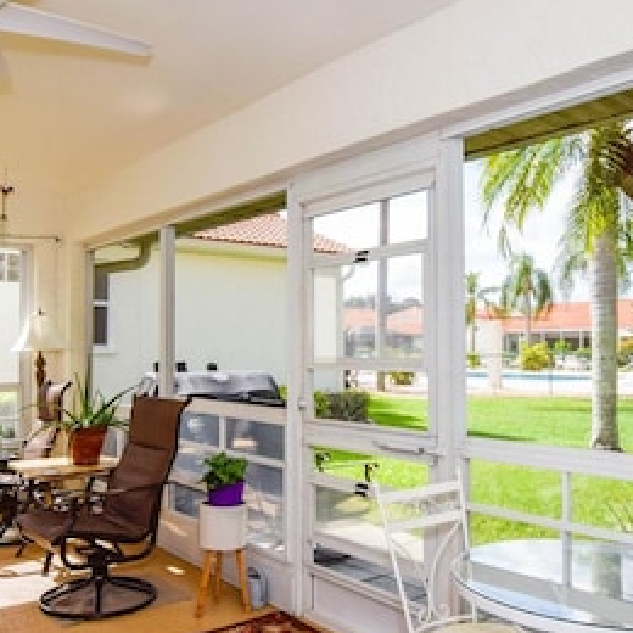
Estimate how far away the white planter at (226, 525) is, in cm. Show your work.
Endpoints: (223, 505), (223, 552)
True span ≈ 24.3 cm
Apparent span = 552 − 505 = 47 px
Focal length ≈ 690 px
Depth = focal length × true span / apparent span = 690 × 24.3 / 47 = 356.7 cm
